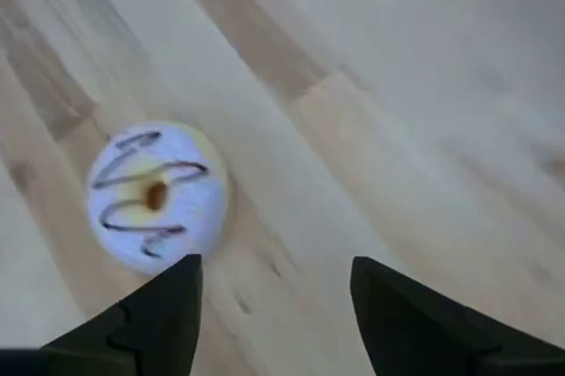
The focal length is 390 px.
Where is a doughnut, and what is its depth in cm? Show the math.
Pixel: (159, 180)
Endpoints: (90, 222), (225, 168)
Size in the image = √((225 - 90)² + (222 - 168)²) = 145 px
True size ≈ 8.2 cm
Distance = focal length · true size / size in the image = 390 · 8.2 / 145 = 22.1 cm
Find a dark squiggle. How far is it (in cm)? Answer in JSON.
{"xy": [163, 232], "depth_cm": 20.2}
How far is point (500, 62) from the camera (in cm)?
18.7
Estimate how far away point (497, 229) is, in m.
0.182
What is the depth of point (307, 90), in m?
0.215
